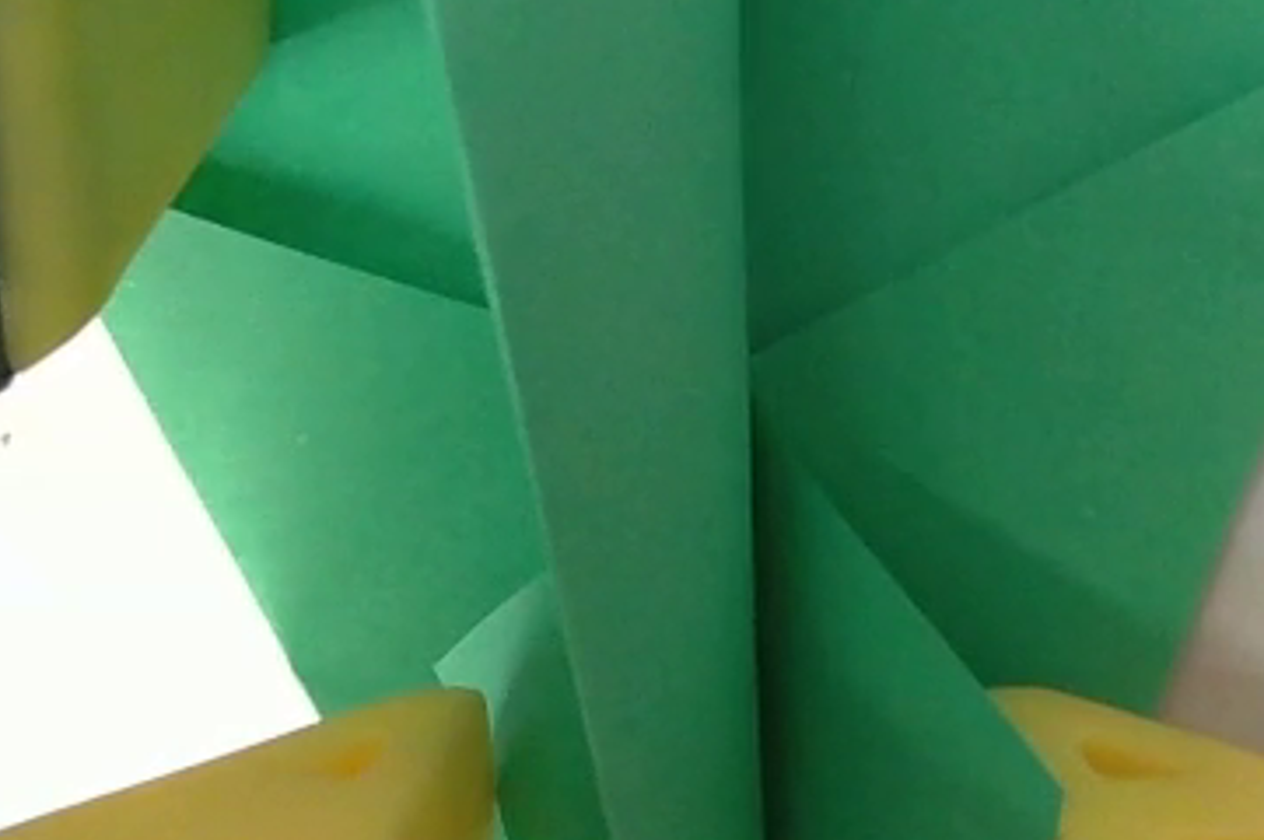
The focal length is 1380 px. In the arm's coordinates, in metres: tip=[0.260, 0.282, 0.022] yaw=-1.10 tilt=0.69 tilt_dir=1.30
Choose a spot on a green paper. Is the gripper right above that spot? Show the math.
Green paper: at (915, 813)
Where the gripper would land: (735, 755)
Error right in the image ≈ 0.015 m
Error up in the image ≈ 0.001 m
Image right, in the arm's axes = (cos(yaw), sin(yaw)) = (cos(-1.10), sin(-1.10)) = (0.454, -0.891)
Image up, in the arm's axes = (-sin(yaw), cos(yaw)) = (0.891, 0.454)
Move = error right · image right + error up · image up = 0.015 · (0.454, -0.891) + 0.001 · (0.891, 0.454) = (0.008, -0.013) m
Target = tip + move = (0.260, 0.282) + (0.008, -0.013) = (0.268, 0.269) m
Length of the move = √(0.008² + (-0.013)²) = 0.015 m
Lined up (within 0.02 m)? 0.015 < 0.02, so yes
